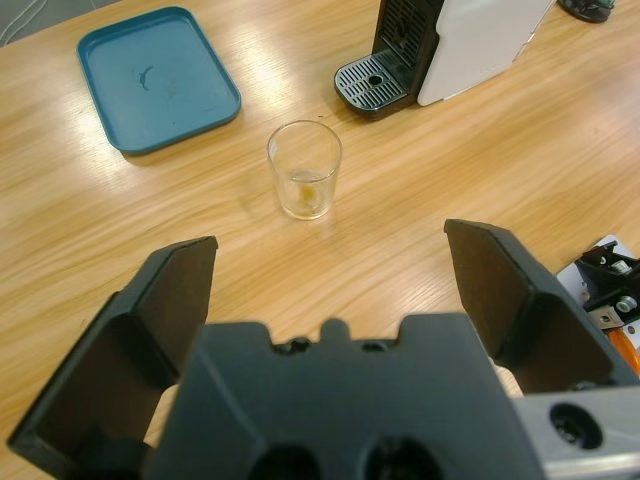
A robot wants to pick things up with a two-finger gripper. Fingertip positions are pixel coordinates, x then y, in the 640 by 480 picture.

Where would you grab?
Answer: [[261, 161], [347, 161]]

